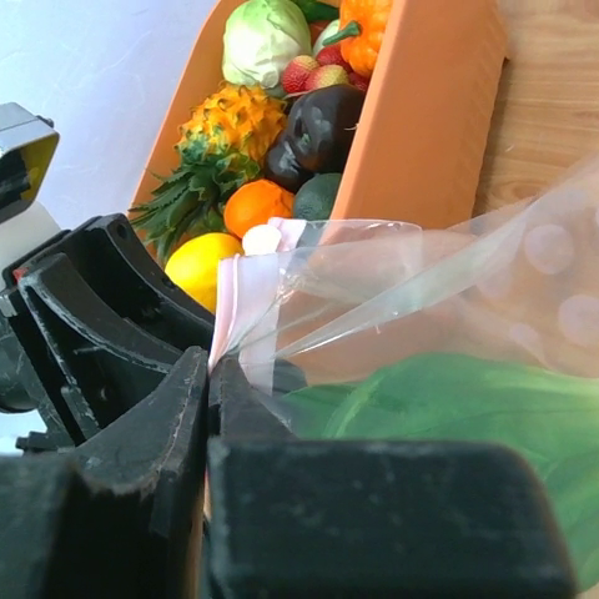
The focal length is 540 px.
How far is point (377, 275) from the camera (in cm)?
19.4
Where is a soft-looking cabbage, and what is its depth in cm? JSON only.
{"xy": [266, 34], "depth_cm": 48.3}
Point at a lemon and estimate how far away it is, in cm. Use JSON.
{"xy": [192, 265], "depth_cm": 42.7}
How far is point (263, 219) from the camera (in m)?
0.424
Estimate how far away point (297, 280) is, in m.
0.180
